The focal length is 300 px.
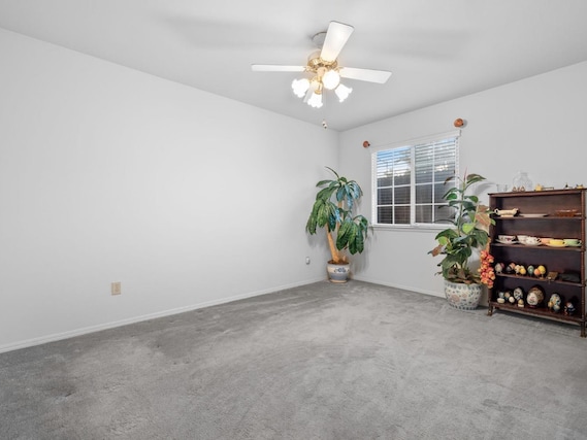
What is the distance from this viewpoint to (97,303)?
289 cm

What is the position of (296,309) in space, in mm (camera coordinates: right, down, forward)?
(39, 1062, 3500)

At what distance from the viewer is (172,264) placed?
339 cm

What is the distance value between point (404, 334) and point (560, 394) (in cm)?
113

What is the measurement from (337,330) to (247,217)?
194cm

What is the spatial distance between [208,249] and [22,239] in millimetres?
1706

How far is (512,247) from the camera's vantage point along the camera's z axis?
337 cm

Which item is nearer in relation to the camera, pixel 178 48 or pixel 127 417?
pixel 127 417

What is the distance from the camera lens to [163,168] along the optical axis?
131 inches

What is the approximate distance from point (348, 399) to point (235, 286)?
7.97 feet

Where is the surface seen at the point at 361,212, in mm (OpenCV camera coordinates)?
(1156, -122, 4990)

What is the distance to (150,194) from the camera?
3.23 m

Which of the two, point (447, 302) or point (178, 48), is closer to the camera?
point (178, 48)

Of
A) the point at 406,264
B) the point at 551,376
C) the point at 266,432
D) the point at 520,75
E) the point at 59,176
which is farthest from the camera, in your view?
the point at 406,264

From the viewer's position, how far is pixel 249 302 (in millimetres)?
3801

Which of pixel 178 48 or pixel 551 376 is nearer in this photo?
pixel 551 376

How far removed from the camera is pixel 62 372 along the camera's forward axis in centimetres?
212

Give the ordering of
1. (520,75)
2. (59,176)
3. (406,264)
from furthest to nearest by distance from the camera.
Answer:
(406,264) → (520,75) → (59,176)

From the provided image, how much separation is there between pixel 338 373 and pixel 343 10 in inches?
102

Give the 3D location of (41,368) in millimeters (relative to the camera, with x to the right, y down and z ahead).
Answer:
(-1825, 1078, 2177)

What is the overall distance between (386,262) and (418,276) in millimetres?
547

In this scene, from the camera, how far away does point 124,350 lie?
2443 millimetres

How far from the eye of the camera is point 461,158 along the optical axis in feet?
12.4
